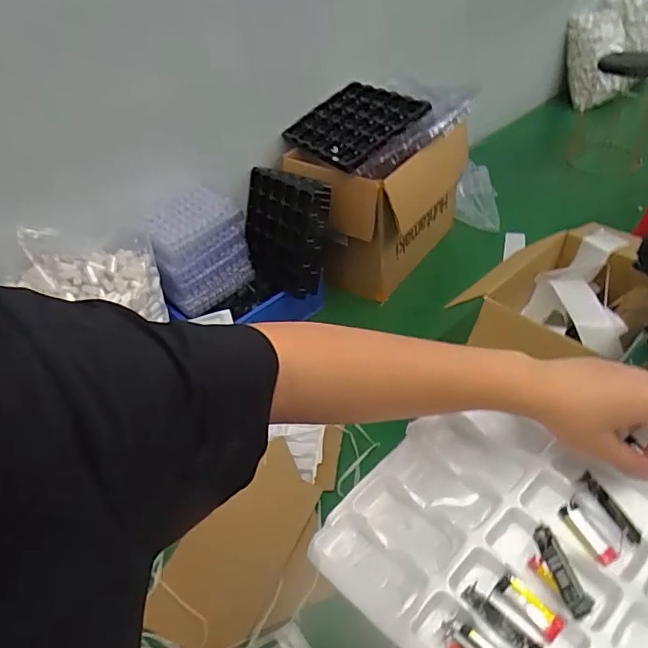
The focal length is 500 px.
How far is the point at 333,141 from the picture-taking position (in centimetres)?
170.6

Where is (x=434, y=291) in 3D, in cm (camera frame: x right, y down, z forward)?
(48.5, -13.8, 215.5)

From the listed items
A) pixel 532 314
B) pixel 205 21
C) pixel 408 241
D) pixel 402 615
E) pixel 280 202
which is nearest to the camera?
pixel 402 615

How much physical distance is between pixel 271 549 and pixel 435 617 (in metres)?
0.919

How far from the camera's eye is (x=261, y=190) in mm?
1768

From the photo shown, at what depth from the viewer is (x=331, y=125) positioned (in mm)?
1795

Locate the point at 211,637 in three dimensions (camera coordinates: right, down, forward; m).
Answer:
(-0.242, 0.675, 1.044)

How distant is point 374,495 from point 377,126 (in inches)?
56.14

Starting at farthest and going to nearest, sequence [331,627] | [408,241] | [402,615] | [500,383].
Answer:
[408,241]
[331,627]
[500,383]
[402,615]

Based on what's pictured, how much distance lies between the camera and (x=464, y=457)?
469 mm

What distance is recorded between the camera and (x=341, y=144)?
168.5 centimetres

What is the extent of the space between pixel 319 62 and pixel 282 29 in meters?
0.229

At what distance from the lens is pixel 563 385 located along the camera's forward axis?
1.275 feet

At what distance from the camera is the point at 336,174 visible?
1.646m

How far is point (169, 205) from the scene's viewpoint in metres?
1.481

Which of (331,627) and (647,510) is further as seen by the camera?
(331,627)

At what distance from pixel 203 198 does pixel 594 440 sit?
4.386ft

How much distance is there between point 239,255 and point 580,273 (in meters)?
1.063

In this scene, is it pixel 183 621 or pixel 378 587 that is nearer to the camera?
pixel 378 587

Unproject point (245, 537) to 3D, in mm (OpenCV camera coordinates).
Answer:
(-193, 535, 1225)

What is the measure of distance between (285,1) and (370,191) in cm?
88.1

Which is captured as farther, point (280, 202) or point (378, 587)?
point (280, 202)

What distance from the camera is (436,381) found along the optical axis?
0.409 m
